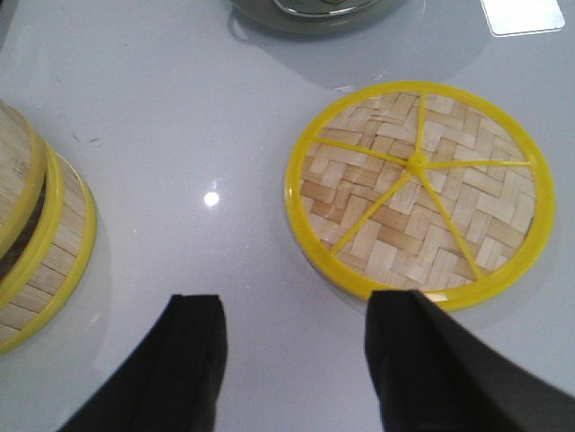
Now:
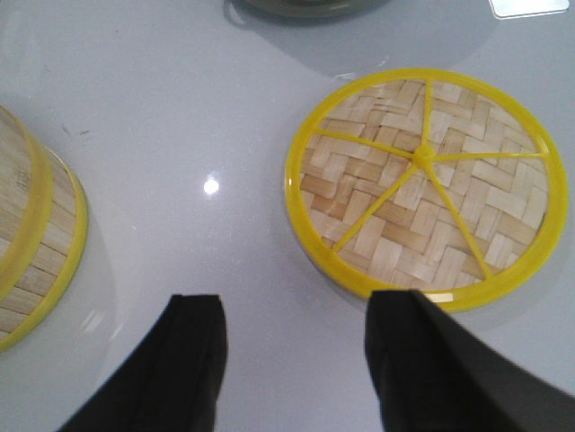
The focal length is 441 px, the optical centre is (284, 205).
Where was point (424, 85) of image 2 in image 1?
[418, 97]
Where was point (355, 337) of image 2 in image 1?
[352, 336]
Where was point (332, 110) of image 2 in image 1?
[331, 120]
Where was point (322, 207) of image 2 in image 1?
[321, 211]
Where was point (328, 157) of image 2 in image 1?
[327, 165]
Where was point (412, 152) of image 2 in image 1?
[406, 160]
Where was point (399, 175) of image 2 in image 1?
[394, 181]
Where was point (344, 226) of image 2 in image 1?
[342, 229]
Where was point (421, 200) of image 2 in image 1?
[415, 205]
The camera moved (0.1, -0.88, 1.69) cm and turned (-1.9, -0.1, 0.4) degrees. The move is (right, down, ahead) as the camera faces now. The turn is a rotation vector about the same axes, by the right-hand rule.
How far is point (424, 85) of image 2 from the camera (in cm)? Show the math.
Match in image 1: (418, 97)
Lens distortion: small
Corrected for the turn = (418, 97) rotated by (1.9, 0.1, -0.4) degrees = (419, 80)
Disparity in x = 419 − 424 = -5 px, too small to triangulate
Estimated depth ≈ 39.4 cm
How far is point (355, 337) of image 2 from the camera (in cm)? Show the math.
Match in image 1: (352, 336)
Lens distortion: small
Corrected for the turn = (352, 336) rotated by (1.9, 0.1, -0.4) degrees = (353, 320)
Disparity in y = 320 − 337 = -17 px
Pixels from centre = 320 − 205 = 115 px
Depth = (focal length × move down − pixels from centre × move ahead) / disparity = (441 × (-0.88) − 115 × 1.69) / (-17) = (-388.08 − 194.35) / (-17) = -582.43 / (-17) = 34.3 cm
